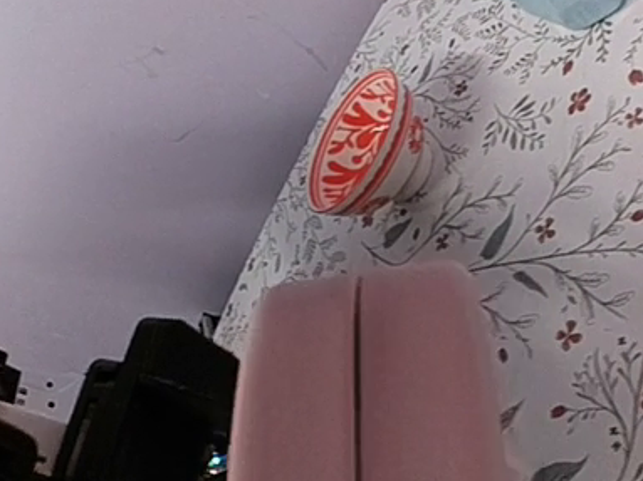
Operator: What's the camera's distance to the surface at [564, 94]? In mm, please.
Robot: 304 mm.
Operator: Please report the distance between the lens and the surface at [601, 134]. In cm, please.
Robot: 26.8 cm.
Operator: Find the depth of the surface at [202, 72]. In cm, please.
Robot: 67.5 cm.
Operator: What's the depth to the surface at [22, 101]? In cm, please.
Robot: 61.7 cm.
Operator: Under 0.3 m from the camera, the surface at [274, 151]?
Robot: No.
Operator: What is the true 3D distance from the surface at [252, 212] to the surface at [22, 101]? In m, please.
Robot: 0.331 m.
